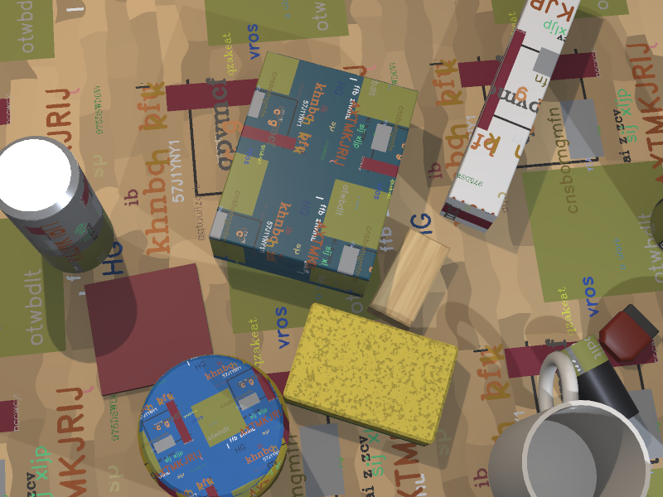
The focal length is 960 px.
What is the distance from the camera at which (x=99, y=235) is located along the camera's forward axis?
0.644 m

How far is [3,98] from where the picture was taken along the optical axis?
0.716 meters

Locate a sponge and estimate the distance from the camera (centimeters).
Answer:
[370,374], 64.5 centimeters

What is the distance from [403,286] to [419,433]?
103 millimetres

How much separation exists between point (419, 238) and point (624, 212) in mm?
162

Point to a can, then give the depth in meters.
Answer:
(54, 204), 0.557 meters

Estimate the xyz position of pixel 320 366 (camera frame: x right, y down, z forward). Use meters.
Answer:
(-0.008, 0.080, 0.645)

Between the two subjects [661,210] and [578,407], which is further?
[661,210]

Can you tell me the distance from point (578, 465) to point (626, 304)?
0.124 metres

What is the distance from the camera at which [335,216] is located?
2.118 ft

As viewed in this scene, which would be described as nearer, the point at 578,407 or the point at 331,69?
the point at 578,407

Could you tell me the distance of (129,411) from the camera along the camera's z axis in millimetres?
658

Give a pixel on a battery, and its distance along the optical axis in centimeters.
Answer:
[598, 377], 64.9 centimeters

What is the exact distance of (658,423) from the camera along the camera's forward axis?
67.5 cm

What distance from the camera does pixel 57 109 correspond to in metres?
0.716

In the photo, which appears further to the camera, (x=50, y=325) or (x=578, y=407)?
(x=50, y=325)

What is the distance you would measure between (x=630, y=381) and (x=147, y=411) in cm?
35.1

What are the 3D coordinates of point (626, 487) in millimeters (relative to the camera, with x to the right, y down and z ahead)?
(184, 150, 598)

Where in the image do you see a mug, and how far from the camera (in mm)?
(568, 446), 664 mm

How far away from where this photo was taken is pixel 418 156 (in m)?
0.721

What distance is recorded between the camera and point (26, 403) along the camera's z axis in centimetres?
65.6
